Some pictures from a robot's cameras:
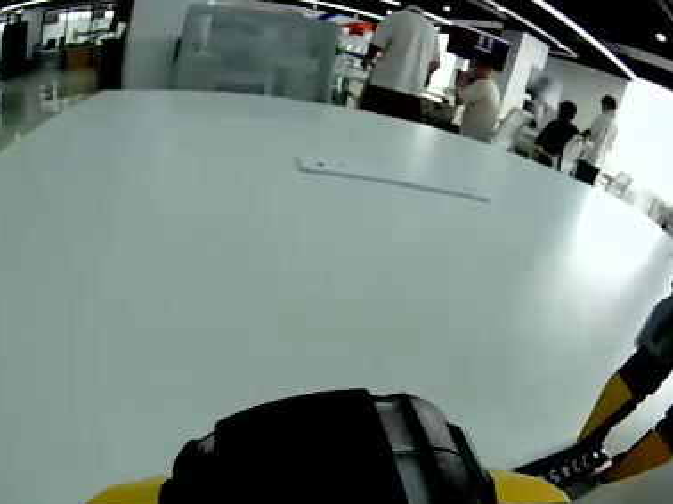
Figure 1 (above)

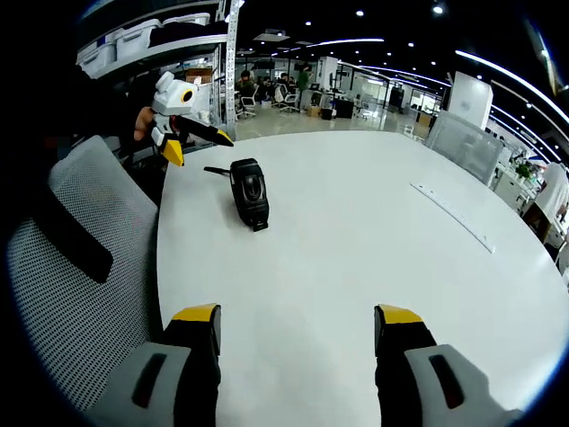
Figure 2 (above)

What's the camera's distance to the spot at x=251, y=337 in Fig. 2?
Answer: 16.6 centimetres.
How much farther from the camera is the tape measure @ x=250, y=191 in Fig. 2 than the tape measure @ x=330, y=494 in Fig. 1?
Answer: 21.2 centimetres.
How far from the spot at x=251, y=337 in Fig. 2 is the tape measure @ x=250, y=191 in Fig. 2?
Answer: 19.1 centimetres.
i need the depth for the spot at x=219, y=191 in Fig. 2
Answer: 36.7 centimetres.
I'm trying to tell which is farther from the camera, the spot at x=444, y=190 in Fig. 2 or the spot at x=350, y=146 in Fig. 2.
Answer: The spot at x=350, y=146 in Fig. 2.
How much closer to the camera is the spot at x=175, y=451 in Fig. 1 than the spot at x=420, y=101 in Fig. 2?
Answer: 394.3 centimetres.
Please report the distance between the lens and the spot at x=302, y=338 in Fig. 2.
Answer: 16.6 centimetres.
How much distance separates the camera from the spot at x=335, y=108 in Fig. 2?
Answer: 423.3 centimetres.
